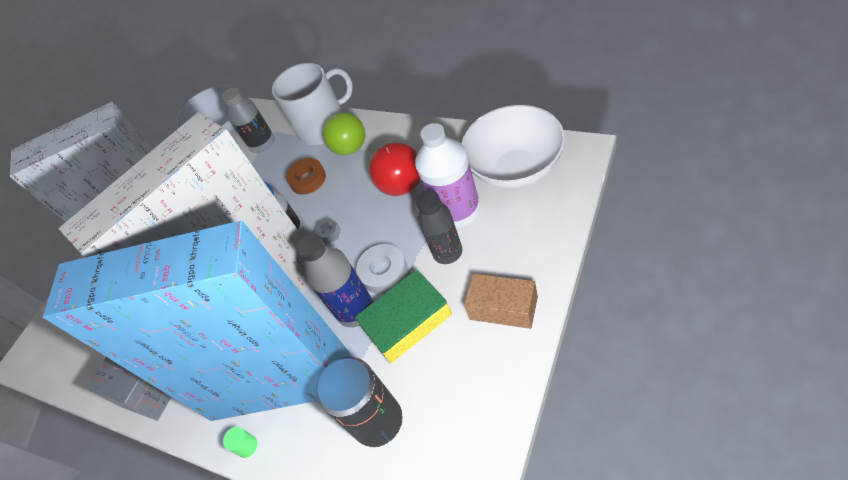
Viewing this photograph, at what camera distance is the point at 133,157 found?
0.92 m

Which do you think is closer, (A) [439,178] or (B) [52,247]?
(A) [439,178]

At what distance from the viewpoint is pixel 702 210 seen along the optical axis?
5.705 feet

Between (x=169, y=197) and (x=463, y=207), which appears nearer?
(x=169, y=197)

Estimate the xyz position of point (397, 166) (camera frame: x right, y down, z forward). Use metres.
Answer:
(-0.038, -0.106, 0.876)

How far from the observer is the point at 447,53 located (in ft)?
7.88

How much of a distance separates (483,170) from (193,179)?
1.394 feet

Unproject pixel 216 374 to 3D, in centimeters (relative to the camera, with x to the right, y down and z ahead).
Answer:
(-23.3, 15.1, 68.4)

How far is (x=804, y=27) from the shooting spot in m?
2.03

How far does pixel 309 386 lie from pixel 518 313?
10.52 inches

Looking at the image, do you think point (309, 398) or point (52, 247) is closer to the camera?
point (309, 398)

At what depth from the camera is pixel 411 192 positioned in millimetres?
933

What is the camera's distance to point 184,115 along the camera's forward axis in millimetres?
1128

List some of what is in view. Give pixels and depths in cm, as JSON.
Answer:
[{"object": "bottle", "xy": [248, 121], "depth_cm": 101.1}]

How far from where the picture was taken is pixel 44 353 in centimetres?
93.0

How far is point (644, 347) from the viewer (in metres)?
1.56

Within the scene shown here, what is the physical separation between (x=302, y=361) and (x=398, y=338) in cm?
12.8

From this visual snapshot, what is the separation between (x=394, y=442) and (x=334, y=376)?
0.432 feet
